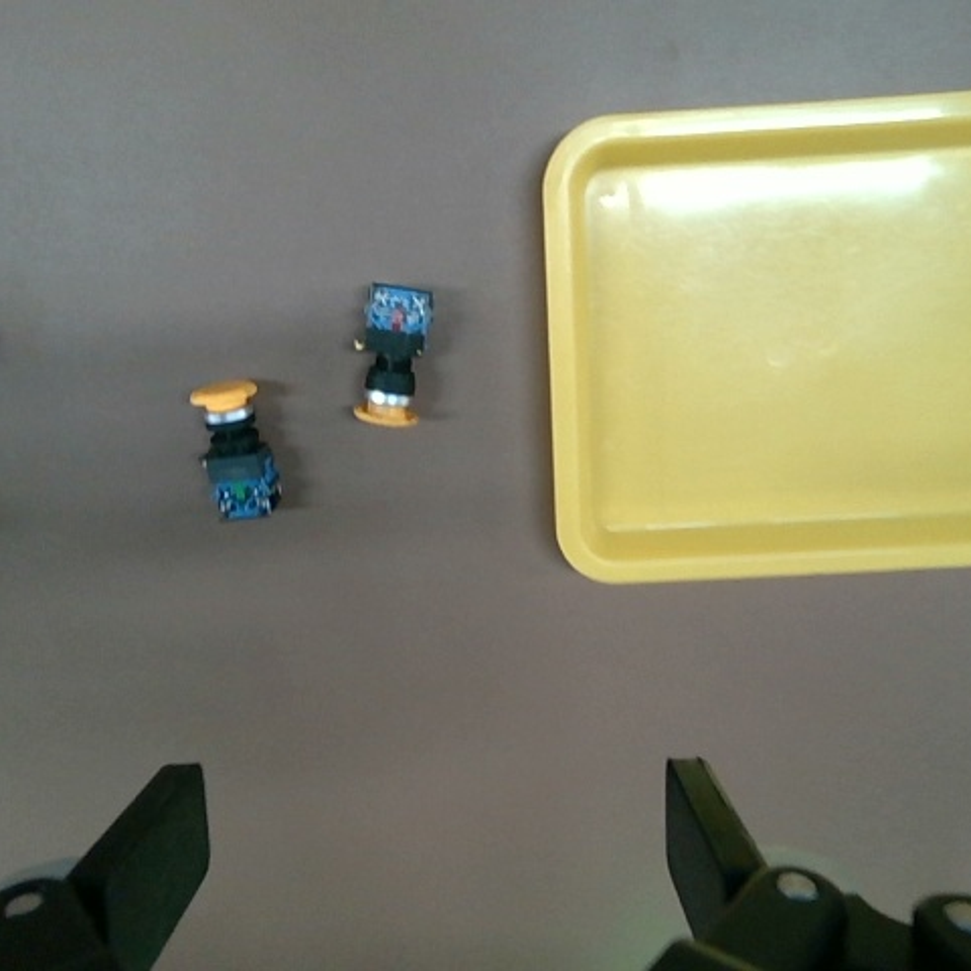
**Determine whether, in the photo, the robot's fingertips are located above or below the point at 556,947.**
In the photo, the robot's fingertips are above the point at 556,947.

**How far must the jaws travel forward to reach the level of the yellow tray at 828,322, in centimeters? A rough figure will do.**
31cm forward.

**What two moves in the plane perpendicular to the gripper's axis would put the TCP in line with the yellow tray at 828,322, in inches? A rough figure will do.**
The gripper should go 8in right and 5in up.

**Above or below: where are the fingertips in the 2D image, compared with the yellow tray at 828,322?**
The fingertips appear below the yellow tray at 828,322 in the 2D image.

